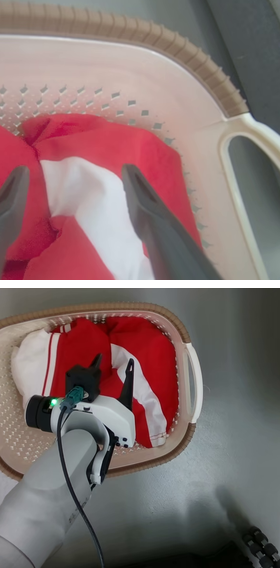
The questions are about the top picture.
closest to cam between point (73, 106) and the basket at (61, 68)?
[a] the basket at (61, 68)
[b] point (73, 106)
a
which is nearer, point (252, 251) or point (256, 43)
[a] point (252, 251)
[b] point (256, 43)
a
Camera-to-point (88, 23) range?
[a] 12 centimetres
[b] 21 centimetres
a
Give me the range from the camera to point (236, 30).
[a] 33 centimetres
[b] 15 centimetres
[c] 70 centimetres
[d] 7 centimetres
a
